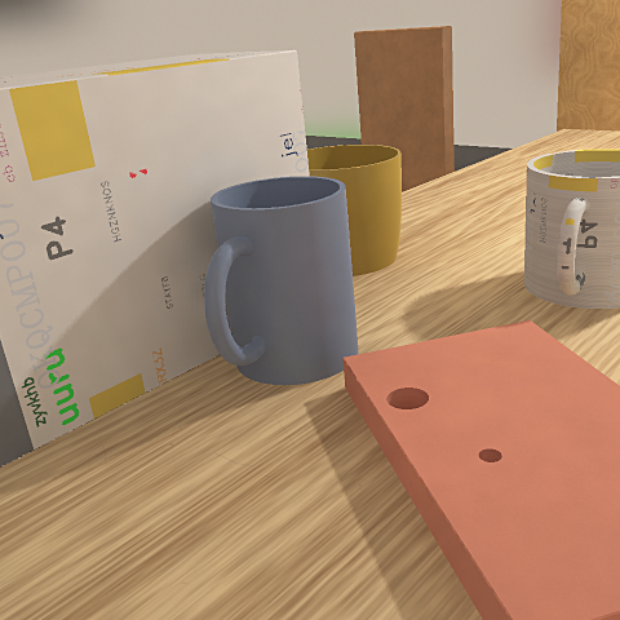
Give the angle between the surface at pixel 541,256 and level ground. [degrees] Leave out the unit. 90
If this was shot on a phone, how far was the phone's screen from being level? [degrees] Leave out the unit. 67
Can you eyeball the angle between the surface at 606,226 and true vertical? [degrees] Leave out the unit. 0
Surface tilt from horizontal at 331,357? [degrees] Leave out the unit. 90
